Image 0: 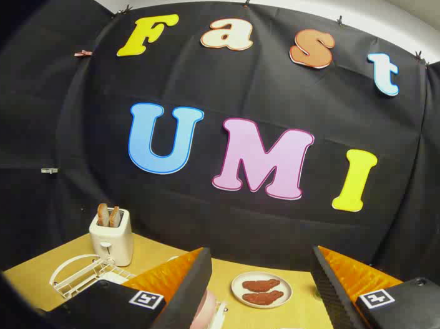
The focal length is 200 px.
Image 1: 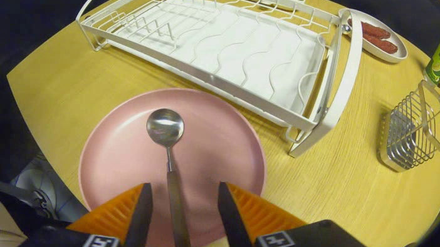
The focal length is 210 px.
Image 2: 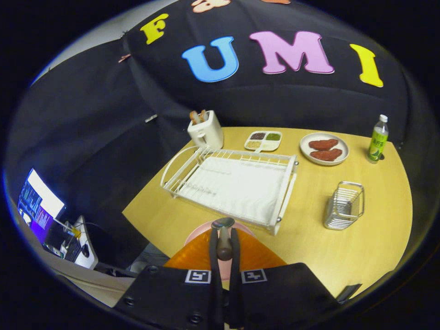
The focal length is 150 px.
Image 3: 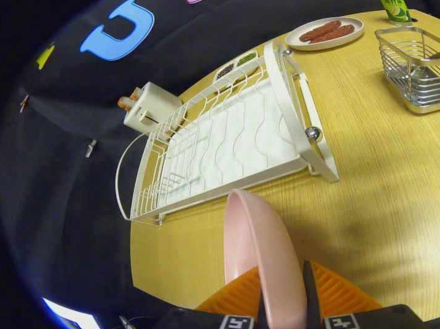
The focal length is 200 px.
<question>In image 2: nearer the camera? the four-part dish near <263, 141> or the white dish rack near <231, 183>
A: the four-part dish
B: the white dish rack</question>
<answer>B</answer>
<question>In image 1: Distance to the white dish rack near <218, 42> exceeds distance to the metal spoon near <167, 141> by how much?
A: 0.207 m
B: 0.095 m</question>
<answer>B</answer>
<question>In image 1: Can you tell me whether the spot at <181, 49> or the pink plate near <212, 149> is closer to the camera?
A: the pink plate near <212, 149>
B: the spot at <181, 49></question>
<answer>A</answer>
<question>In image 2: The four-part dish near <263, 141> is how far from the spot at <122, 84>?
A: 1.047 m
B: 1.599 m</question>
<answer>A</answer>
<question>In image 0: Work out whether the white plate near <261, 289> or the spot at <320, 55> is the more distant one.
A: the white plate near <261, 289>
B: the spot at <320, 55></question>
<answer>B</answer>
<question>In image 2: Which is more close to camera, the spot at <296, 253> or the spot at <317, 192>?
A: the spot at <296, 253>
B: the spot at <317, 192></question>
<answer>A</answer>
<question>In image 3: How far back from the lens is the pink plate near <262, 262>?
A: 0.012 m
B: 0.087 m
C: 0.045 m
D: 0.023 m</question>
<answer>B</answer>
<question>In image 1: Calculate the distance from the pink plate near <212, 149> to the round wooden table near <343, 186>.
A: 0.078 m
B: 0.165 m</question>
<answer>B</answer>
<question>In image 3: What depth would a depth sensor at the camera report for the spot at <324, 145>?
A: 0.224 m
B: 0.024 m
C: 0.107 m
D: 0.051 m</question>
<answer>A</answer>
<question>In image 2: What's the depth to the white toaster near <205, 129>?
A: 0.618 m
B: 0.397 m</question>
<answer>A</answer>
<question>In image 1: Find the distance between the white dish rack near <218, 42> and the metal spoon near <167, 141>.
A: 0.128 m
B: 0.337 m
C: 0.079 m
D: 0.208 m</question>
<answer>D</answer>
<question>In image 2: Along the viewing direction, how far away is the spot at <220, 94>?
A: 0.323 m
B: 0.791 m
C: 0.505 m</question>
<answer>B</answer>
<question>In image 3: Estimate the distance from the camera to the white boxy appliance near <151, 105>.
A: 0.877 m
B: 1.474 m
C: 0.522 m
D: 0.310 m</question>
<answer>C</answer>
